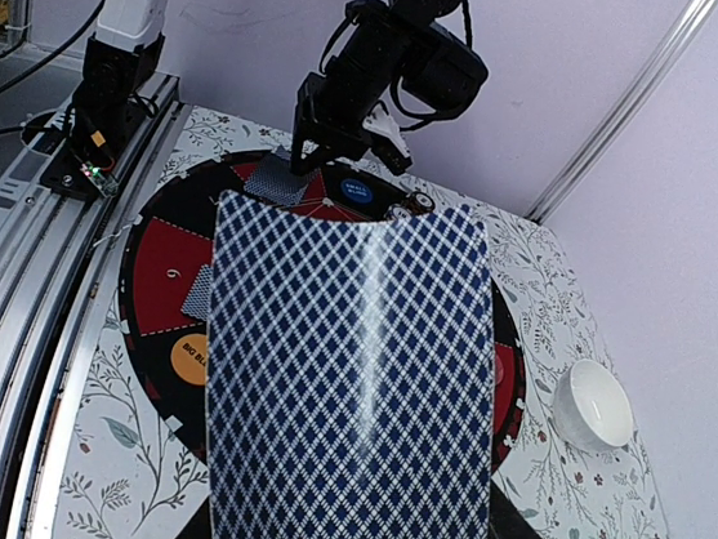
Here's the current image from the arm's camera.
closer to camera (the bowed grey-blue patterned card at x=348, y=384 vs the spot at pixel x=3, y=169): The bowed grey-blue patterned card at x=348, y=384
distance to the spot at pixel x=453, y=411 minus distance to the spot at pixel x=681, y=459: -39.4 centimeters
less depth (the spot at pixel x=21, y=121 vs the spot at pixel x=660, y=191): The spot at pixel x=21, y=121
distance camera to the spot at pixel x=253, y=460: 6.2 centimeters
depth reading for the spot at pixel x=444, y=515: 6.3 centimeters
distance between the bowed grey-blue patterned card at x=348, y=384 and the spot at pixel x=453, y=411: 1.8 centimeters
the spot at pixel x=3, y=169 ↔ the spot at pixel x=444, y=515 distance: 52.1 centimeters
